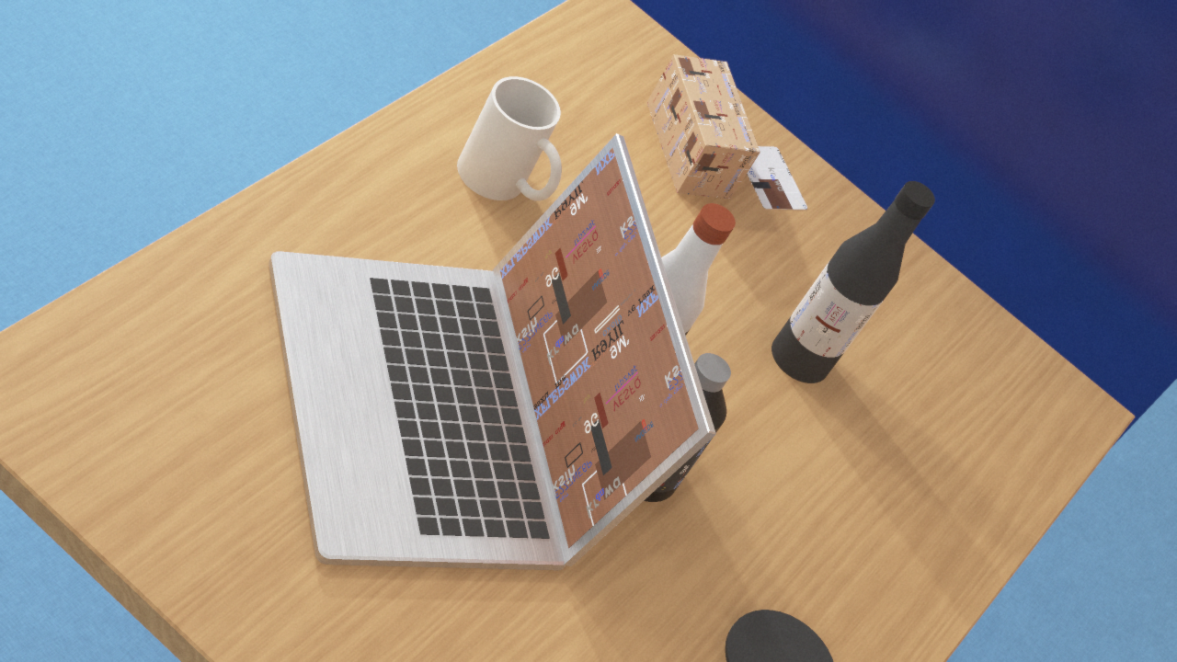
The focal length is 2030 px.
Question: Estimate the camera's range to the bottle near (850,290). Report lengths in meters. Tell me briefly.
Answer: 1.80 meters or so.

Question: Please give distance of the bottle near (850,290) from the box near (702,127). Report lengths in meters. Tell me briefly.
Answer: Best guess: 0.26 meters.

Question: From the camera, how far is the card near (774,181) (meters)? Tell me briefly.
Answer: 2.06 meters or so.

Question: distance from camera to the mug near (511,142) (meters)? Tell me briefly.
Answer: 1.83 meters, roughly.

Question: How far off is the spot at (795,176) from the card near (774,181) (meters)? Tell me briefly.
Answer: Roughly 0.03 meters in a straight line.

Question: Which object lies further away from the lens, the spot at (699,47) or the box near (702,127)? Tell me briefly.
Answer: My answer is the spot at (699,47).

